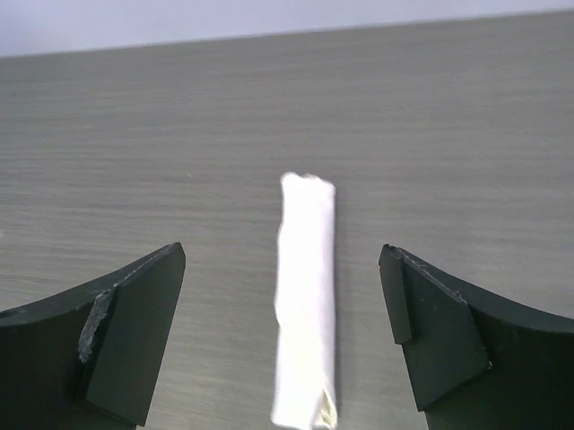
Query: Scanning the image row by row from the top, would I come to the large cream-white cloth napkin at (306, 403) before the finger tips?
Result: No
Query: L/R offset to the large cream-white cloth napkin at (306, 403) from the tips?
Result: Right by 0.017 m
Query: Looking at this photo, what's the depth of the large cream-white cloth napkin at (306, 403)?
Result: Roughly 0.284 m
